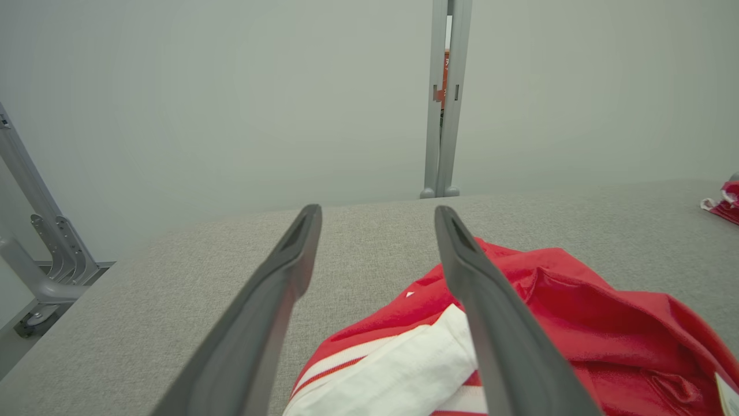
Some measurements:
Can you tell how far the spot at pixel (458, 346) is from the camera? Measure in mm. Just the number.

175

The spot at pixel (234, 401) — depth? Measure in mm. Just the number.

51

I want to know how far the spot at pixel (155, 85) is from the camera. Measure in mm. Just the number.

589

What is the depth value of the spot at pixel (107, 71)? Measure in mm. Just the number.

568

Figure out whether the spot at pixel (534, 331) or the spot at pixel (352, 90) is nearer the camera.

spot at pixel (534, 331)

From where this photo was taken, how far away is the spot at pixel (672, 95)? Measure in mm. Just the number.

680

